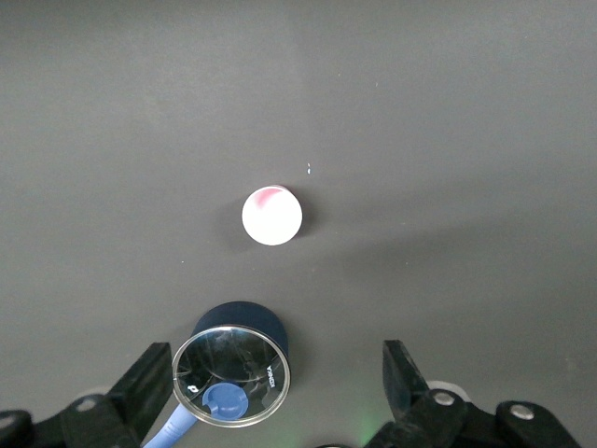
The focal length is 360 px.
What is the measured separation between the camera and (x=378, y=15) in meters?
0.471

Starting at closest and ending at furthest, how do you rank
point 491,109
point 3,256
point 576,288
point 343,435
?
point 491,109, point 3,256, point 576,288, point 343,435

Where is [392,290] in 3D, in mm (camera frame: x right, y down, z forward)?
(145, 101, 579)

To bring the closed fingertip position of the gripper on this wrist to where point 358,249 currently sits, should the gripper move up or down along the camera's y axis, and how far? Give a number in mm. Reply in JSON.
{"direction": "up", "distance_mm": 29}

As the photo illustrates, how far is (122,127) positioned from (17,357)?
0.424 m

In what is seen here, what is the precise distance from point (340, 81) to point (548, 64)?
0.286 m

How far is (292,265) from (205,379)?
0.204 metres

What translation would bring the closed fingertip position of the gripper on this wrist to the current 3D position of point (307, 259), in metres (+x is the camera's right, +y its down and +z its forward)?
(0.019, -0.014, 0.396)

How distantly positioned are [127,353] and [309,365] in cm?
30.3

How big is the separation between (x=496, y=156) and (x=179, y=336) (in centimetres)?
56.4

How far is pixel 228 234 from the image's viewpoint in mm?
546

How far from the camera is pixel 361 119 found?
0.506 meters

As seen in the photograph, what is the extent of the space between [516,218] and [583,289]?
0.179 m

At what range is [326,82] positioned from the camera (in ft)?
1.613

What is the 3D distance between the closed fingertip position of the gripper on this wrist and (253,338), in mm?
351

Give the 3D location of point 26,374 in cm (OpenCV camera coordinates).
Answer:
(-45.9, 24.5, 59.8)

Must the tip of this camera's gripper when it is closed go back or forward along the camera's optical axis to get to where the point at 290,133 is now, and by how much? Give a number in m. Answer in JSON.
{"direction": "forward", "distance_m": 0.344}

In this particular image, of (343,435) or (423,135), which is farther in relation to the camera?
(343,435)

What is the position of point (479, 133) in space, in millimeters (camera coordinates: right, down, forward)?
(255, -136, 515)

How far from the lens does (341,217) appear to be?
0.544 metres

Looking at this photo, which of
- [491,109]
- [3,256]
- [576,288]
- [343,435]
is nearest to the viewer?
[491,109]

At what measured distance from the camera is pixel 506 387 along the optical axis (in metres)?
0.636

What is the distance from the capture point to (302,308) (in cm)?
58.2

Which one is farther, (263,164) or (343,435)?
(343,435)

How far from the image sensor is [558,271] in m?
0.578

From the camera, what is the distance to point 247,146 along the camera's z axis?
511mm

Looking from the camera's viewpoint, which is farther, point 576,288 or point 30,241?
point 576,288
